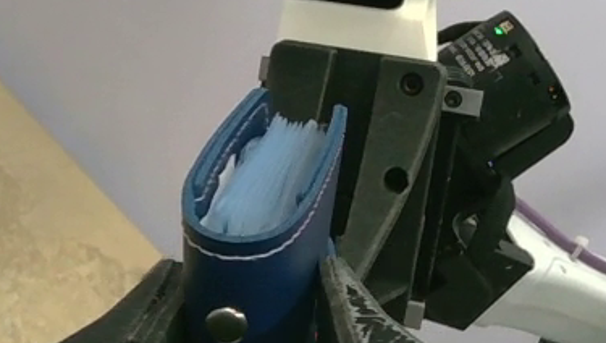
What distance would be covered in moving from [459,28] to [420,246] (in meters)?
0.127

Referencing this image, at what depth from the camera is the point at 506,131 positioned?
12.20 inches

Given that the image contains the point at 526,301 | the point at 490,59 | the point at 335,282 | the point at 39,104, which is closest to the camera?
the point at 335,282

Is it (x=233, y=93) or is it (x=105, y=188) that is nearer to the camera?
(x=233, y=93)

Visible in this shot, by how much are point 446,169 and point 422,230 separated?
24 mm

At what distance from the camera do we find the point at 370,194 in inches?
8.35

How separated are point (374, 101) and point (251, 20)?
0.578 meters

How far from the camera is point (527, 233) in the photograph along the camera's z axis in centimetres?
39.5

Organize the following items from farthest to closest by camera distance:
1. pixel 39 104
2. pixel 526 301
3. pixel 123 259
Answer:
pixel 39 104
pixel 123 259
pixel 526 301

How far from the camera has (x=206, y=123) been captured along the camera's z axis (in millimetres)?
815

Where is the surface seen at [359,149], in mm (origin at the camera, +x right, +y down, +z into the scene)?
(18, -7, 220)

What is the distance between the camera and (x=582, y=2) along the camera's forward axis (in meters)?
0.727

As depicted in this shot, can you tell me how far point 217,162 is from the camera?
136mm

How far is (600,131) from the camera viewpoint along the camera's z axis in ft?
2.483

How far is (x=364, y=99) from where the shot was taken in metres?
0.227

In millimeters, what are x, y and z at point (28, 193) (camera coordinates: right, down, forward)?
(-293, 23, 735)

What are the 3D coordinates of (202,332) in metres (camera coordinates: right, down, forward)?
(-0.018, 0.028, 0.121)

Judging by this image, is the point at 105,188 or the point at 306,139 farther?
the point at 105,188

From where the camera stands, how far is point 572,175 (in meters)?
0.774

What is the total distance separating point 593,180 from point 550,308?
404mm

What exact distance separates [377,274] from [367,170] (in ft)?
0.114

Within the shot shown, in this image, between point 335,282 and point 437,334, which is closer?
point 335,282

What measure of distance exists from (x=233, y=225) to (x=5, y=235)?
24.12 inches
